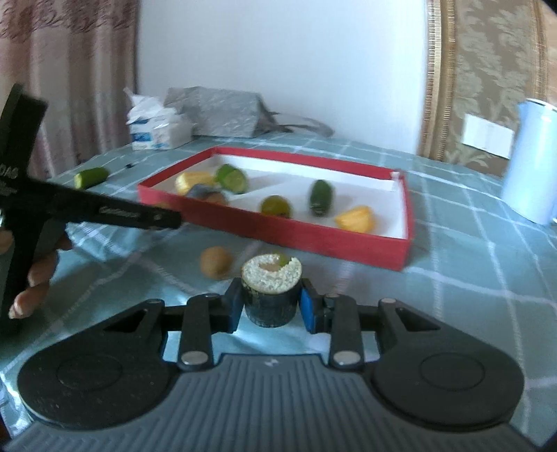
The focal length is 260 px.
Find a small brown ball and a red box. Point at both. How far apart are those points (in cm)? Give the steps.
Small brown ball: at (215, 261), depth ~ 19.9 cm
Red box: at (357, 179), depth ~ 37.1 cm
Difference across the image ~ 19.6 cm
Depth difference = 37.1 - 19.9 = 17.2 cm
Distance = sqrt(difference across the image**2 + depth difference**2) = sqrt(19.6**2 + 17.2**2) = 26.1 cm
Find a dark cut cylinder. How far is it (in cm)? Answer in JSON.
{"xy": [265, 309], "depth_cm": 12.2}
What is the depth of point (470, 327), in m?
0.15
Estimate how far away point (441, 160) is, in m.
0.61
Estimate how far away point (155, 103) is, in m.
0.53
